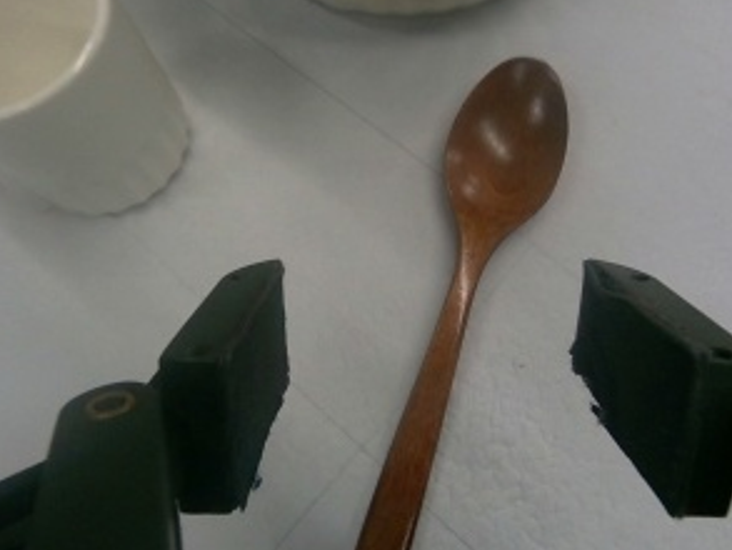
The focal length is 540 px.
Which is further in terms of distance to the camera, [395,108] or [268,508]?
[395,108]

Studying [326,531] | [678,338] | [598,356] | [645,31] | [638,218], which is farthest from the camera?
[645,31]

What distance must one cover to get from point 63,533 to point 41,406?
0.162 metres

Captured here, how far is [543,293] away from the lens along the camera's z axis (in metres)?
0.187

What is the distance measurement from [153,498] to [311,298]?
0.452ft

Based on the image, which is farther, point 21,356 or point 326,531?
point 21,356

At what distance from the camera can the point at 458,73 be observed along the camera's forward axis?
0.701 ft

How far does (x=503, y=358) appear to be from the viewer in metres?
0.182

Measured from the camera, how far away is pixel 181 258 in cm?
20.0

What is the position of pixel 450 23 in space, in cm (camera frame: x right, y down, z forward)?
(3.5, -10.3, 22.1)

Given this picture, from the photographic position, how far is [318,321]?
0.190 m

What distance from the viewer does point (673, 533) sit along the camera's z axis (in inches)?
6.45

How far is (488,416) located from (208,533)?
9.7 cm

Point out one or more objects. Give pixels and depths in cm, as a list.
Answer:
- wooden spoon (468,281): 18.2 cm

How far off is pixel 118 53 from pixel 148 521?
142 mm

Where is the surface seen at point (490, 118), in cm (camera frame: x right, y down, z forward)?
(4.4, -5.5, 19.0)

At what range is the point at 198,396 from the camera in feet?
0.235

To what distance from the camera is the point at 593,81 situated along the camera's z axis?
0.684ft
